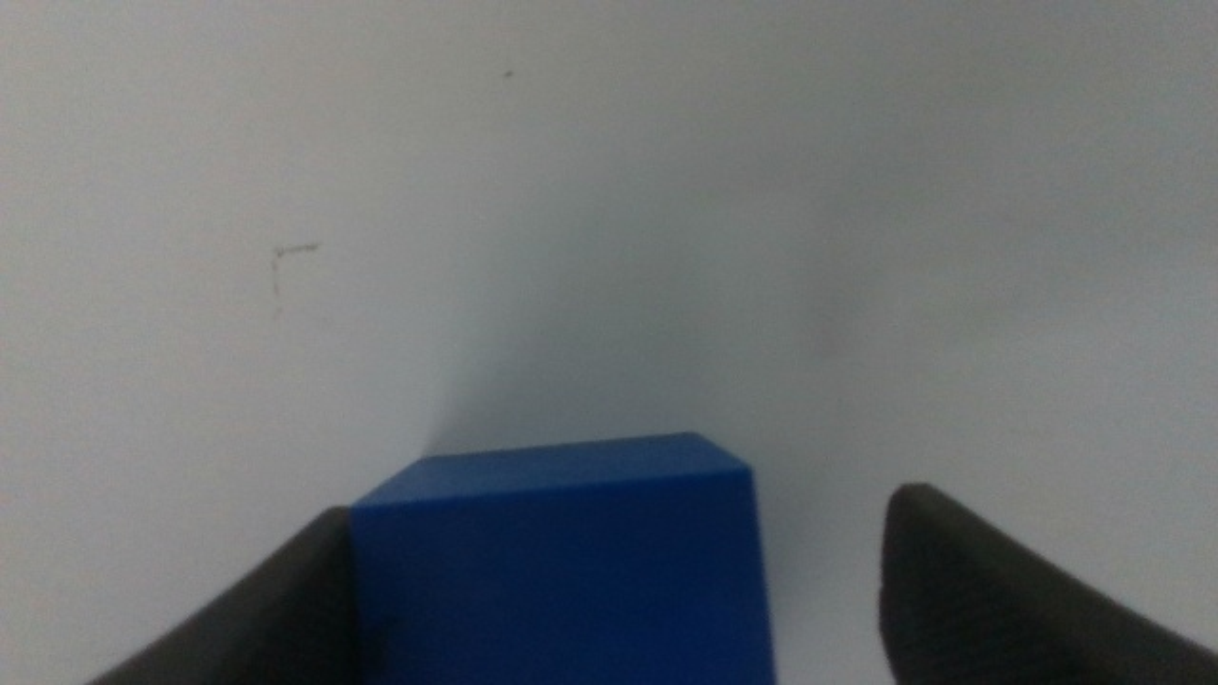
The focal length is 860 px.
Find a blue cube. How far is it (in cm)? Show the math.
Location: (560, 560)
Opposite edges: (359, 592), (760, 555)
Span in pixels = √((760 − 359)² + (592 − 555)²) = 403 px
Actual span ≈ 5.3 cm
Distance = focal length × actual span ÷ span in pixels = 860 × 5.3 ÷ 403 = 11.3 cm
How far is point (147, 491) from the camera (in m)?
0.163
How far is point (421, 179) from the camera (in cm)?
16.7
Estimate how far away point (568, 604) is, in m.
0.110
